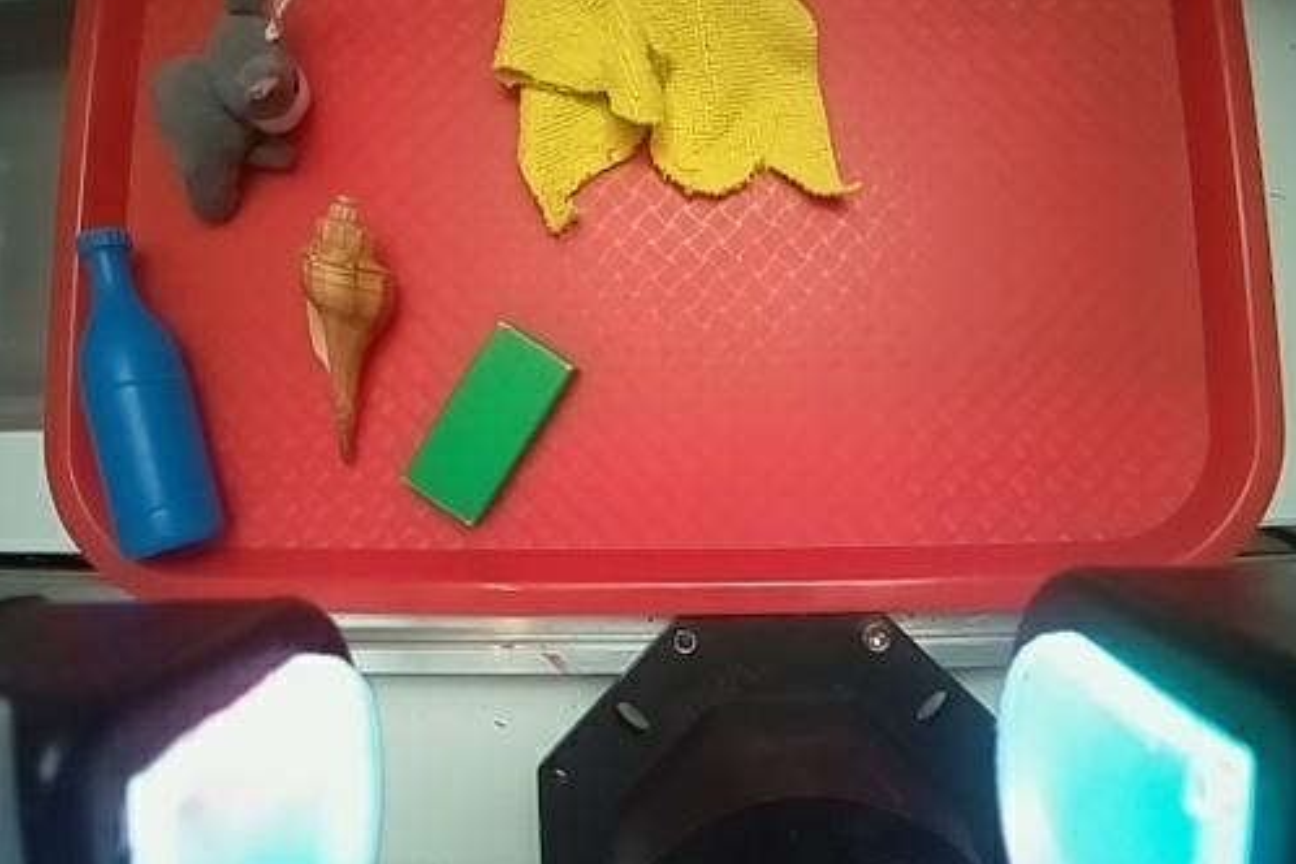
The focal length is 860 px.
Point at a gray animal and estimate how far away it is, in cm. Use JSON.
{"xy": [227, 102], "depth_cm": 27.7}
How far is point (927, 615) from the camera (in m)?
0.29
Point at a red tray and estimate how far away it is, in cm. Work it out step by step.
Position in the image: (1042, 383)
Endpoints: (63, 182), (1261, 172)
Size in the image = √((1261 − 63)² + (182 − 172)²) = 1198 px
Physical size ≈ 42.4 cm
Distance = focal length × physical size / size in the image = 860 × 42.4 / 1198 = 30.4 cm
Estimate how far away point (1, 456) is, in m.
0.30
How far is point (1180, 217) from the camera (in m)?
0.30
